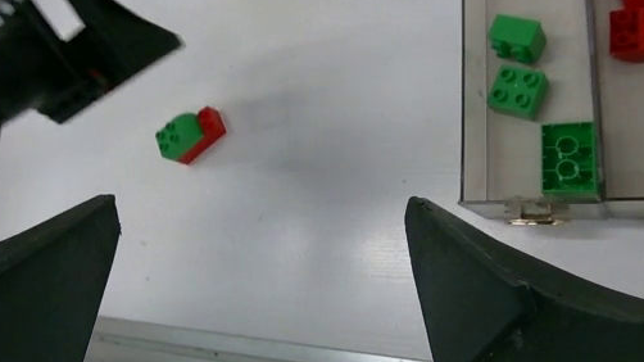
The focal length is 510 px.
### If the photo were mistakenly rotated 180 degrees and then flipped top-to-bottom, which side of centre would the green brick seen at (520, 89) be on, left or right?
Left.

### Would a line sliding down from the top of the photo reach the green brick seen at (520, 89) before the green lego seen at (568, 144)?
Yes.

